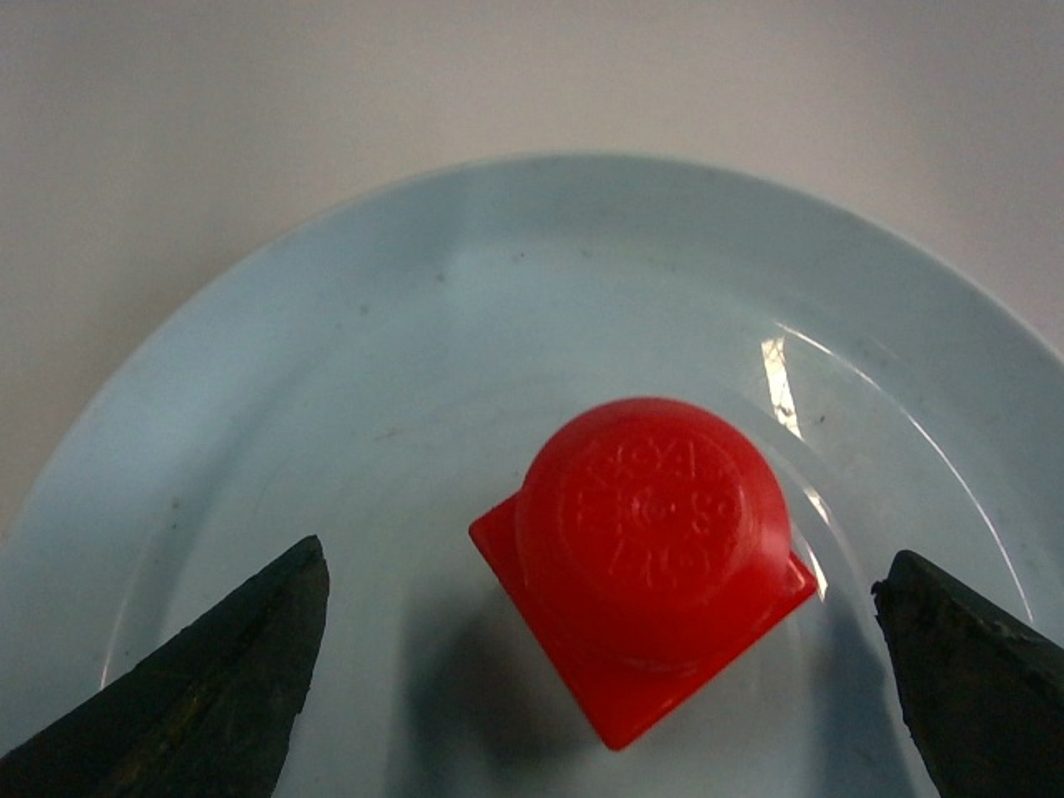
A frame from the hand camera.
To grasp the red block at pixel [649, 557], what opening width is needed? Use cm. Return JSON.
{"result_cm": 3.6}

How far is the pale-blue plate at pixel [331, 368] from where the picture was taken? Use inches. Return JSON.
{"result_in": 5.1}

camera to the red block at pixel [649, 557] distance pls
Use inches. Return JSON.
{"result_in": 2.9}

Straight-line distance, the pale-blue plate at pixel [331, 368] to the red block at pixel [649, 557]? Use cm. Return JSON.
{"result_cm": 8.2}

